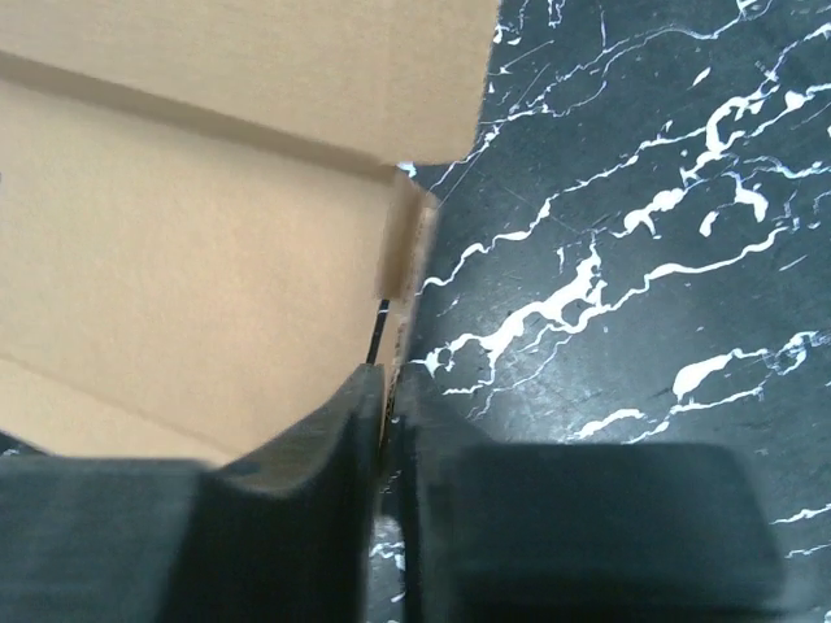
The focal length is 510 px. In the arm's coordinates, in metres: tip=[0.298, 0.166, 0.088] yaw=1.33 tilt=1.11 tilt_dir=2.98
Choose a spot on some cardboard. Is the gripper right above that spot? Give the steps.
Cardboard: pixel (203, 194)
Going straight down, the gripper lands at: (388, 373)
Error right in the picture ≈ -0.083 m
Error up in the picture ≈ 0.077 m
Picture right, in the arm's axes = (cos(yaw), sin(yaw)) = (cos(1.33), sin(1.33)) = (0.238, 0.971)
Picture up, in the arm's axes = (-sin(yaw), cos(yaw)) = (-0.971, 0.238)
Move = error right * picture right + error up * picture up = -0.083 * (0.238, 0.971) + 0.077 * (-0.971, 0.238) = (-0.095, -0.062) m
Target = tip + move = (0.298, 0.166) + (-0.095, -0.062) = (0.203, 0.104) m
Length of the move = sqrt((-0.095)^2 + (-0.062)^2) = 0.113 m
Lined up (within 0.02 m)? 0.113 >= 0.02, so no
